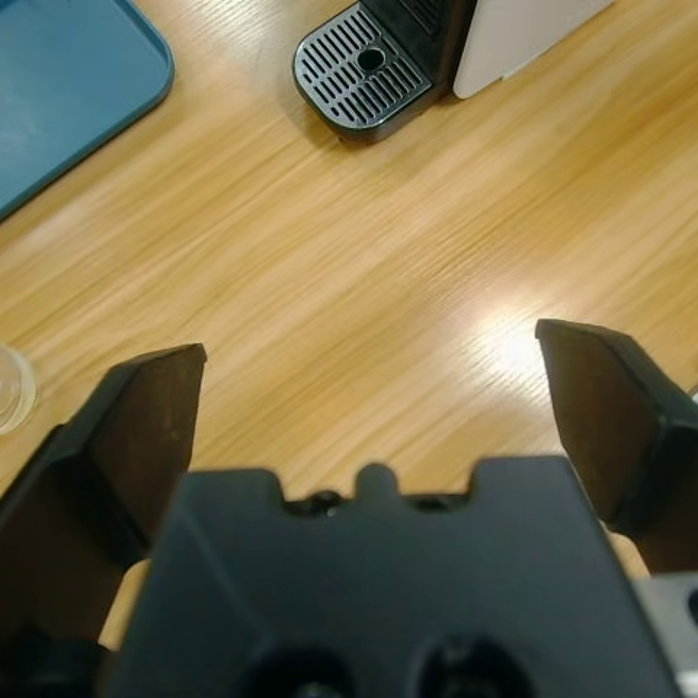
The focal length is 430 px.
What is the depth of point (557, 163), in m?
0.327
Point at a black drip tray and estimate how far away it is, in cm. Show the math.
Pixel: (352, 71)
Edges: (317, 29), (392, 118)
Size in the image = √((392 − 317)² + (118 − 29)²) = 116 px
Real size ≈ 8.4 cm
Distance from the camera = focal length × real size / size in the image = 430 × 8.4 / 116 = 31.1 cm
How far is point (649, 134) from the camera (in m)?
0.332
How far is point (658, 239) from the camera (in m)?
0.324
